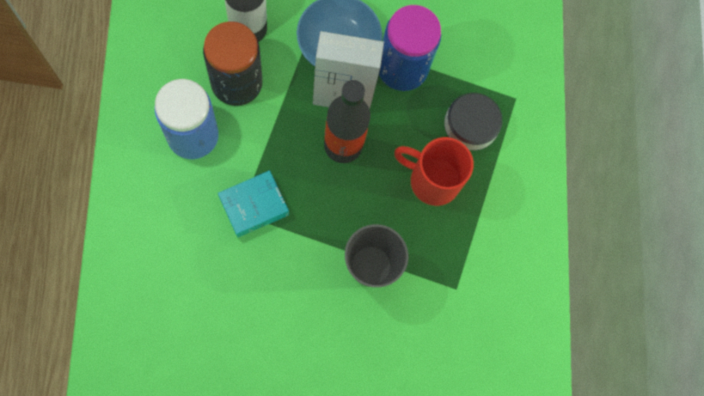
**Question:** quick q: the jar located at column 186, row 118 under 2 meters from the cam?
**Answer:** Yep

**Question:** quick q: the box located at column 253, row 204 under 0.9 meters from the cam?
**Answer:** Nope

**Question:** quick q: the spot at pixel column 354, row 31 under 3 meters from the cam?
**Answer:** Yep

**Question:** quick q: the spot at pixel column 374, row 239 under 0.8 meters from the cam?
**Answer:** Nope

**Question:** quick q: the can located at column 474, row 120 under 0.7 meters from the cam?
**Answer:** Nope

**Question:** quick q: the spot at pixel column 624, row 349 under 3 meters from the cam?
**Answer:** Yep

